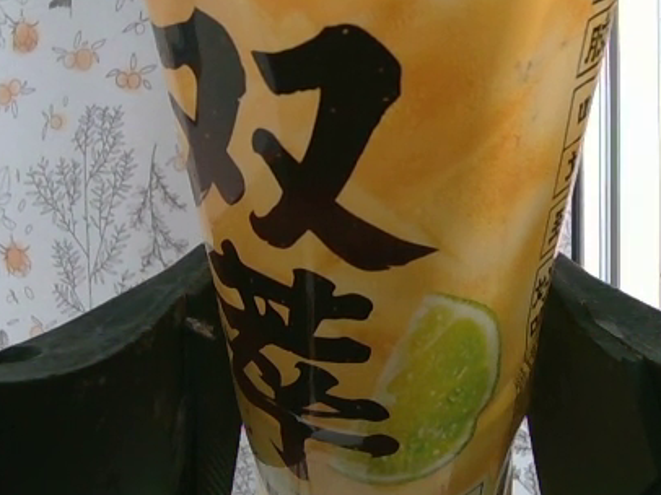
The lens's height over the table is 351 mm.
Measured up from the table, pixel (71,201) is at 0 mm.
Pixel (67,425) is 295 mm above the table.
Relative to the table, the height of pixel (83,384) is 292 mm.
